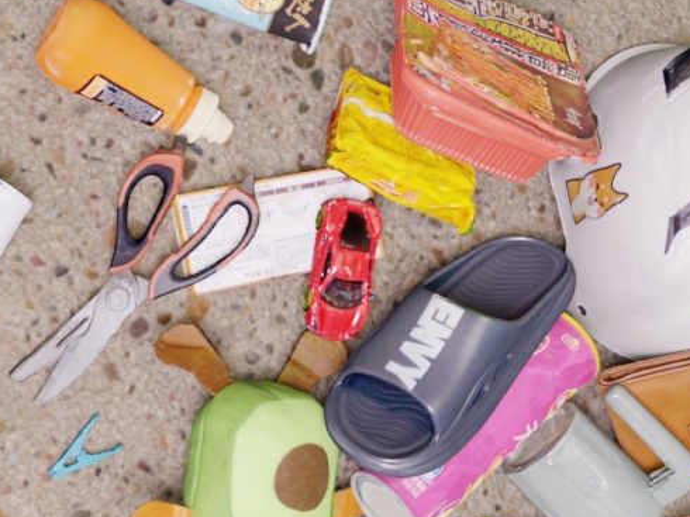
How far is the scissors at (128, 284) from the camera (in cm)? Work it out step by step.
Edge pixels: (10, 374), (254, 185)
True size across the view: about 22.1 cm
Size in pixels = sqrt((254 - 10)^2 + (374 - 185)^2) = 309 px
Focal length: about 1290 px
Depth = focal length * true size / size in pixels = 1290 * 22.1 / 309 = 92.3 cm
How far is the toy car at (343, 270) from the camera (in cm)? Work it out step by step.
Edge pixels: (354, 199), (333, 341)
True size across the view: about 10.6 cm
Size in pixels = sqrt((354 - 333)^2 + (341 - 199)^2) = 144 px
Depth = focal length * true size / size in pixels = 1290 * 10.6 / 144 = 95.0 cm
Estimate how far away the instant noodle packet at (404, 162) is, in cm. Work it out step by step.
Edge pixels: (330, 124), (475, 207)
True size across the view: about 12.7 cm
Size in pixels = sqrt((475 - 330)^2 + (207 - 124)^2) = 167 px
Depth = focal length * true size / size in pixels = 1290 * 12.7 / 167 = 98.1 cm
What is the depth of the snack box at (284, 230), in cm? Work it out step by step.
Edge pixels: (176, 232), (372, 193)
True size across the view: about 15.0 cm
Size in pixels = sqrt((372 - 176)^2 + (232 - 193)^2) = 200 px
Depth = focal length * true size / size in pixels = 1290 * 15.0 / 200 = 96.8 cm
